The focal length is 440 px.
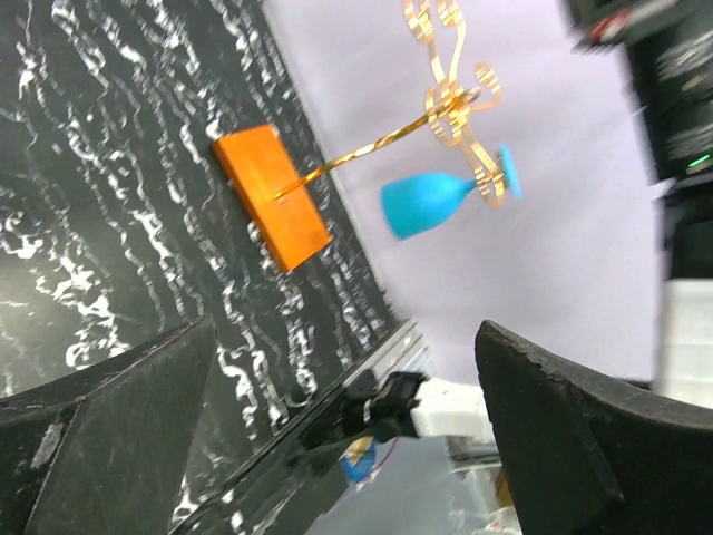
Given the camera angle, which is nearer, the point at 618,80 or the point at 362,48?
the point at 618,80

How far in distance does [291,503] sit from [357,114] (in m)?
0.648

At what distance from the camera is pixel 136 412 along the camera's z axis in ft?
0.311

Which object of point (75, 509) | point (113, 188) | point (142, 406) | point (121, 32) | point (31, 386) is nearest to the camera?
point (75, 509)

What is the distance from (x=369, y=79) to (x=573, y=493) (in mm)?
791

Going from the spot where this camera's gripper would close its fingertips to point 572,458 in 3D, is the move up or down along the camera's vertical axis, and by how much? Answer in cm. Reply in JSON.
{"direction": "down", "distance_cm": 1.7}

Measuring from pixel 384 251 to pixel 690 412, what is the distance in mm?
805

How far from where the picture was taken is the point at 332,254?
76.3 cm

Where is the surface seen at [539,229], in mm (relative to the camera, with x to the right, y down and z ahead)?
(309, -67, 702)

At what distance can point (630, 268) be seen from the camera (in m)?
0.657

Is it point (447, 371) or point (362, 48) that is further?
point (447, 371)

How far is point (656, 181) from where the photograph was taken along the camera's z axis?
0.328 metres

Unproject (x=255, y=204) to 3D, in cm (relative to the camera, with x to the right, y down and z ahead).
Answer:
(-13.2, -9.4, 62.3)

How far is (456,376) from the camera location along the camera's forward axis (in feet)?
2.947

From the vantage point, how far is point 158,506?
10.6cm

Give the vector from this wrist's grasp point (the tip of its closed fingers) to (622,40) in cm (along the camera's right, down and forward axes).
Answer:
(17.5, -16.4, 12.3)

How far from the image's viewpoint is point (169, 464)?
0.370 feet

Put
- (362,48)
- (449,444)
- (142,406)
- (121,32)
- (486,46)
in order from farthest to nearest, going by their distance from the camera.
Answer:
(449,444) > (362,48) > (486,46) > (121,32) > (142,406)

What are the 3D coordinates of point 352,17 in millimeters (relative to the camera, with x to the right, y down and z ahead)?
(7, -442, 756)

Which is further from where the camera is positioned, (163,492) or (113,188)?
(113,188)

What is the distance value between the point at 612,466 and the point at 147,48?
674mm

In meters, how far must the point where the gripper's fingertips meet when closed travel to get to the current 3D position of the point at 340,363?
0.570

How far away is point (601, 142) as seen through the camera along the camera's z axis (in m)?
0.612

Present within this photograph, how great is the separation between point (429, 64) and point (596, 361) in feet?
1.877

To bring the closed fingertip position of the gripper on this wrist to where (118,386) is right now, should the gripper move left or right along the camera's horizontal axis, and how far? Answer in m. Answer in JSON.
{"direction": "left", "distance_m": 0.045}

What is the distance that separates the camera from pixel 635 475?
0.065 meters

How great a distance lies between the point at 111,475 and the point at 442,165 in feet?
2.401
